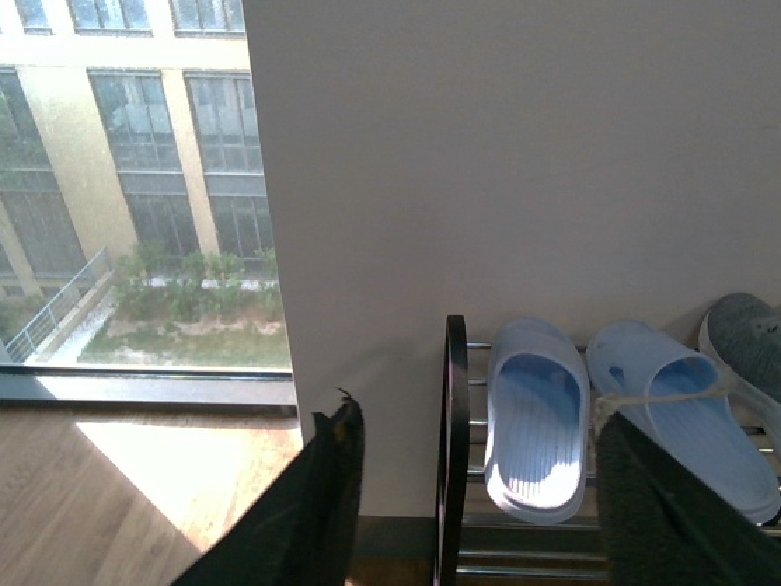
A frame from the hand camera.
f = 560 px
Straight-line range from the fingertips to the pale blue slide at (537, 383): 44.8 cm.
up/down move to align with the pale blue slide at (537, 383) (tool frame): 26.7 cm down.
